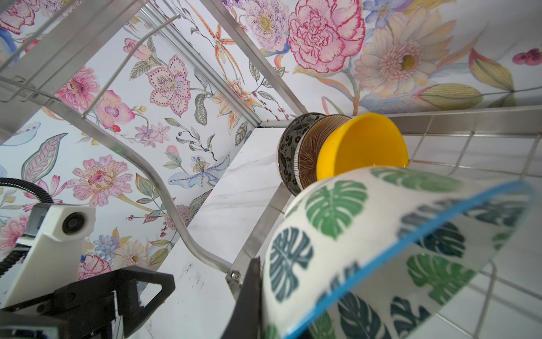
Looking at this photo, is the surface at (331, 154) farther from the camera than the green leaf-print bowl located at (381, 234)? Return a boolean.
true
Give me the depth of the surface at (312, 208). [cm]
6.7 cm
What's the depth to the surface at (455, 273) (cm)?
9.8 cm
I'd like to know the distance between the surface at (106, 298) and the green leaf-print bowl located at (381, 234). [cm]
26.9 cm
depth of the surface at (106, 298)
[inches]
7.7 in
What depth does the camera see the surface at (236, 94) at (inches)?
27.4 in
